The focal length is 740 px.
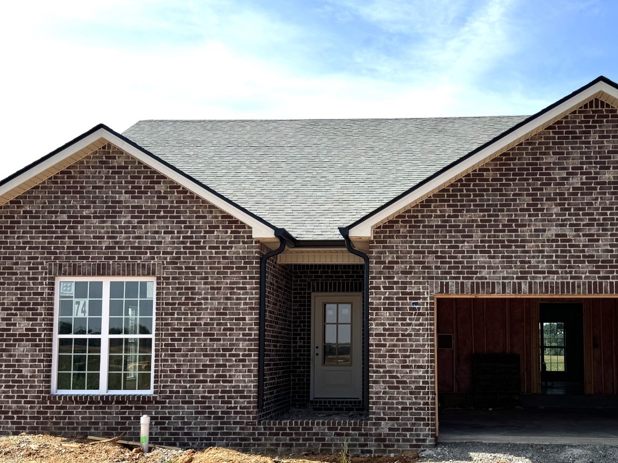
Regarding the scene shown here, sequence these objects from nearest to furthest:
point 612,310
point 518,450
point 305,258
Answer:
point 518,450 < point 305,258 < point 612,310

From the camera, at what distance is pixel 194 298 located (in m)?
12.1

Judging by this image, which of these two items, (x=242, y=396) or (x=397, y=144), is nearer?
(x=242, y=396)

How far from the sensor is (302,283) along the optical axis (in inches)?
594

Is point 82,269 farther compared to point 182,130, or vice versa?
point 182,130

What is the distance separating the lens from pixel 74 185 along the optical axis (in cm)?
1267

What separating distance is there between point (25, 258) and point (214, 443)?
4.37 meters

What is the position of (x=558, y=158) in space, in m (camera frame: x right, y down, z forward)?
(3.95, -1.16, 11.43)

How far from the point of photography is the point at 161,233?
1232 centimetres

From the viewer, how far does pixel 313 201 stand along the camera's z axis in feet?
46.1

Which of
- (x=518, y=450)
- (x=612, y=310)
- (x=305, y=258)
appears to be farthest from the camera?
(x=612, y=310)

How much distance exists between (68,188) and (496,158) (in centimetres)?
702

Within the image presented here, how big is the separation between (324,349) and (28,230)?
6040 millimetres

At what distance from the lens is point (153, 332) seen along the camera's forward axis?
12.2 m

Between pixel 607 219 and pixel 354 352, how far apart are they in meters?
6.06

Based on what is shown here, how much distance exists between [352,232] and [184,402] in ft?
12.6

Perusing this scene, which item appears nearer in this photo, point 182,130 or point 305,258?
point 305,258

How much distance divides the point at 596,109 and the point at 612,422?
615 cm

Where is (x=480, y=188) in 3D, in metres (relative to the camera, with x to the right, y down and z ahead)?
(2.72, -0.69, 11.53)

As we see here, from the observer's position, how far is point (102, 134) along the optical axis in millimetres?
12496

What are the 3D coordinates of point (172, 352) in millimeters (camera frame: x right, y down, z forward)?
(-2177, 1964, 12023)

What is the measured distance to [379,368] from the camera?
450 inches

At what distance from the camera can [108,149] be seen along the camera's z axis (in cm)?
1271
